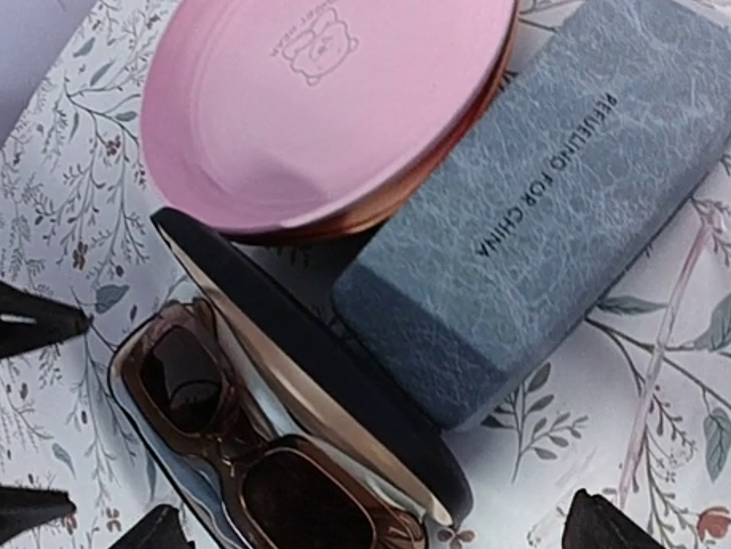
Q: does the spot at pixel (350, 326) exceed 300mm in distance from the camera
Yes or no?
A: No.
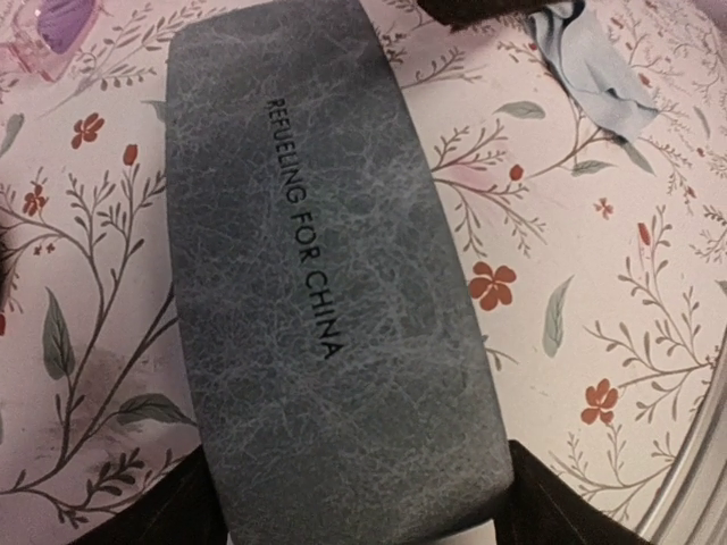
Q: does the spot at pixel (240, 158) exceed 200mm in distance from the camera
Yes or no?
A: No.
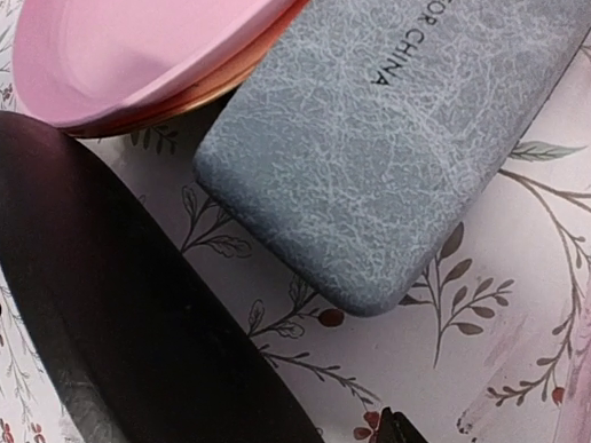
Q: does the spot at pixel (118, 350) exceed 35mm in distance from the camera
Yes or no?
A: Yes.
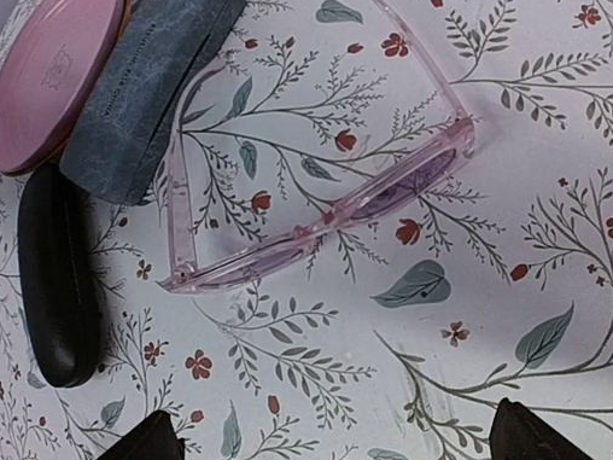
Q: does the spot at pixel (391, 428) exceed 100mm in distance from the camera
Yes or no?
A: Yes.
